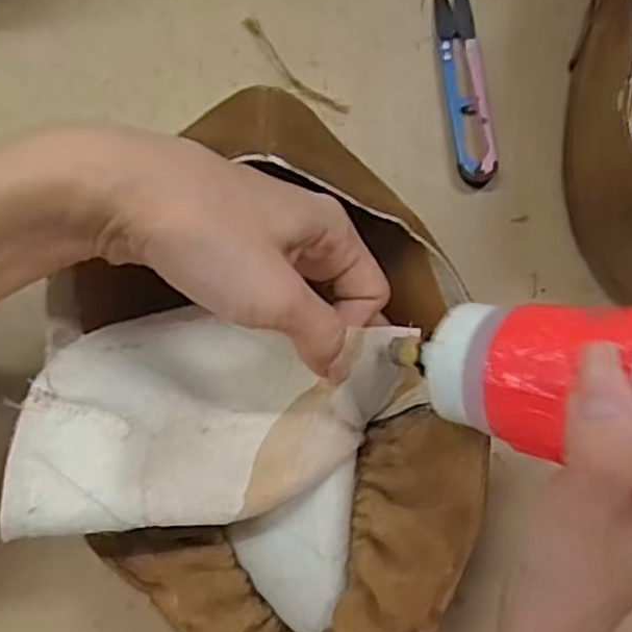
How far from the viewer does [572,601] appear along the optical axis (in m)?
0.22

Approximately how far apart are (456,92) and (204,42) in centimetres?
12.0

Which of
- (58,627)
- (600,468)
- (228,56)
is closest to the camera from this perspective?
(600,468)

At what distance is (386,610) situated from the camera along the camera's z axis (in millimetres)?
272

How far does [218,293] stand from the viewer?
9.18 inches

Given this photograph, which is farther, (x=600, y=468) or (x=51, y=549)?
(x=51, y=549)

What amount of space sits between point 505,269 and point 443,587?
16.3 centimetres

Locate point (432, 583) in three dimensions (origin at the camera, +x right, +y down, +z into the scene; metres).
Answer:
(0.045, 0.104, 0.268)

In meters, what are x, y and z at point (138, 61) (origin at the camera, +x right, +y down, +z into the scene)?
(-0.081, -0.114, 0.351)

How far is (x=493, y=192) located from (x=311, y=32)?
0.11m

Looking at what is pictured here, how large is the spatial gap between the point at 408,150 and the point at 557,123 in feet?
0.24

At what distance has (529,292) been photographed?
0.36 metres

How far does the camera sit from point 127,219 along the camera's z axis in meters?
0.22

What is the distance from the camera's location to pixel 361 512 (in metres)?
0.29

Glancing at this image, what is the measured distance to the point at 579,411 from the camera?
8.00 inches

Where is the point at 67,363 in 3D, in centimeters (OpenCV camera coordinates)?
(-8.9, 1.8, 26.2)

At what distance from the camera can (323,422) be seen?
0.30 m

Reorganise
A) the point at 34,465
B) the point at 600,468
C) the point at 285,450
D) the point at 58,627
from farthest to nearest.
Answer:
1. the point at 58,627
2. the point at 285,450
3. the point at 34,465
4. the point at 600,468

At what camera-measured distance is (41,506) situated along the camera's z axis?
0.747 feet

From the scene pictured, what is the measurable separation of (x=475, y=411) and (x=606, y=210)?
13.2cm

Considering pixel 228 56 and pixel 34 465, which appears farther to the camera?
pixel 228 56

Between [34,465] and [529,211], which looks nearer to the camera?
[34,465]

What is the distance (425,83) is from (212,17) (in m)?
0.10
